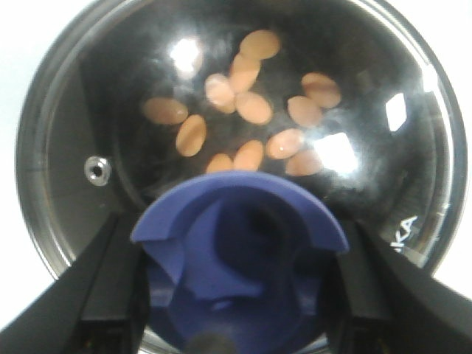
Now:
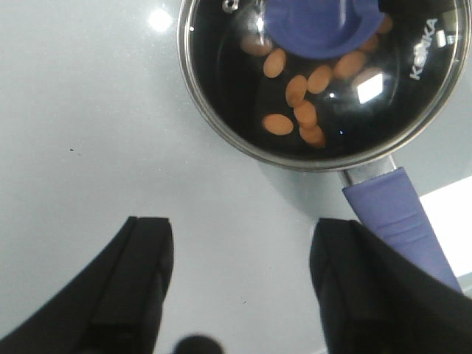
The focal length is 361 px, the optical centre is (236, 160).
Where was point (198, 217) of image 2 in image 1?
hidden
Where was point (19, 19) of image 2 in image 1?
out of view
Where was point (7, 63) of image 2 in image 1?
out of view
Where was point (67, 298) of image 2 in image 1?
on the gripper
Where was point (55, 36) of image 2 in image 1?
out of view
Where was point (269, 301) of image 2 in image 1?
out of view
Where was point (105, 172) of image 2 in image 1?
out of view
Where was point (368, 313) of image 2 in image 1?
on the gripper
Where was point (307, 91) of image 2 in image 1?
hidden
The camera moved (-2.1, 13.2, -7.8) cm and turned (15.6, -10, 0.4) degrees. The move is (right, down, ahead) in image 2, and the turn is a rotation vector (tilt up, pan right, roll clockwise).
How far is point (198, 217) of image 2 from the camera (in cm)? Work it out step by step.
Match in image 1: hidden, so can't triangulate
Depth ≈ 31.5 cm
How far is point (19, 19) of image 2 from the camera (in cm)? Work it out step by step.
Match in image 1: out of view, so can't triangulate
Depth ≈ 34.9 cm
